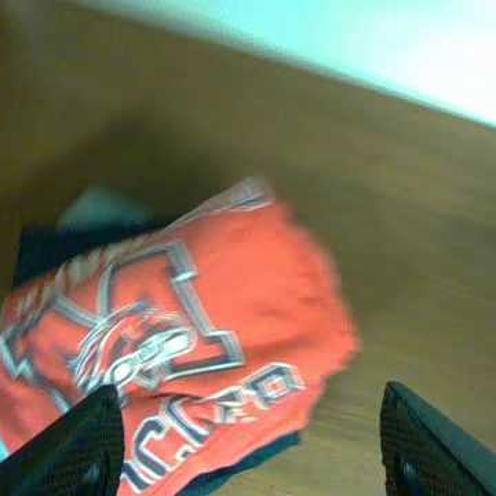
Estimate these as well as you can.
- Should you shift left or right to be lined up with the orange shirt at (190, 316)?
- left
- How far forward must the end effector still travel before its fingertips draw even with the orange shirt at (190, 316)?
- 183 millimeters
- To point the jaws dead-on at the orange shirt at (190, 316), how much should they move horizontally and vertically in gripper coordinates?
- 43 millimeters left, 103 millimeters down
